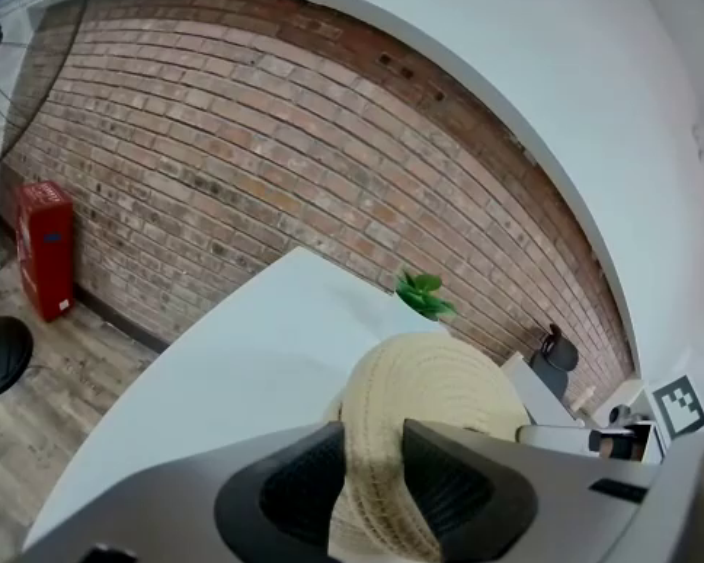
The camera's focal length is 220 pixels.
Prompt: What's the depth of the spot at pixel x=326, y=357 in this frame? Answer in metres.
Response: Approximately 0.314m

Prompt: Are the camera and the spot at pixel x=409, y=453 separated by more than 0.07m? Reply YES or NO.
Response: YES

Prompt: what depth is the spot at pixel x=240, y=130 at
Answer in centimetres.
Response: Approximately 57.5cm

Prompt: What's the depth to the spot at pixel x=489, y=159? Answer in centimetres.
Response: Approximately 60.2cm

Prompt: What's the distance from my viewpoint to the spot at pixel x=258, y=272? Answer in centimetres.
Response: Approximately 72.8cm

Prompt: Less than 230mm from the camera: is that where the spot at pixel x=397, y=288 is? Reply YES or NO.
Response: NO

